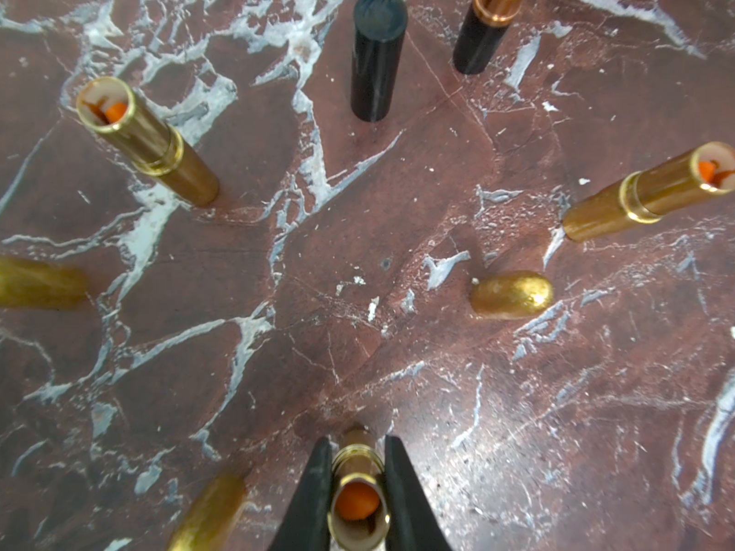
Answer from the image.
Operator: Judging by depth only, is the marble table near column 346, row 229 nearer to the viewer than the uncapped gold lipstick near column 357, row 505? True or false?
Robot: false
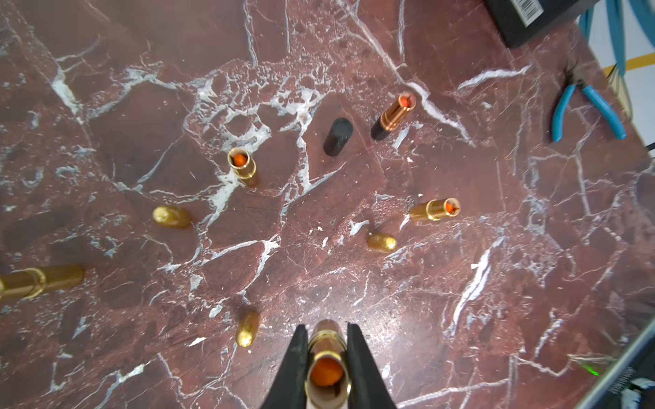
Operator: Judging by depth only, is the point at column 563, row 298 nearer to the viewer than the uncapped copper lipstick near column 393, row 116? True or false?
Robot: false
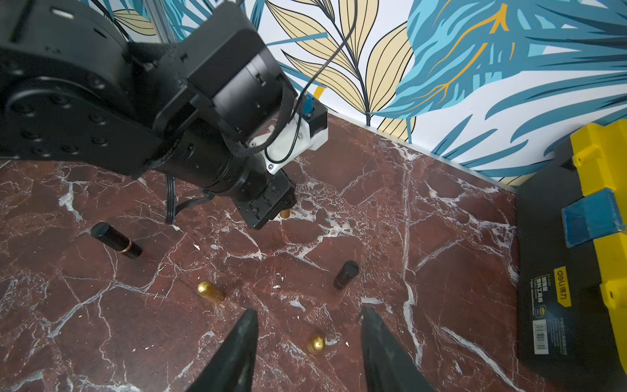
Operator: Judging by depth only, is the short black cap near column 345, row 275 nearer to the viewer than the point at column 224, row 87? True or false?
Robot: false
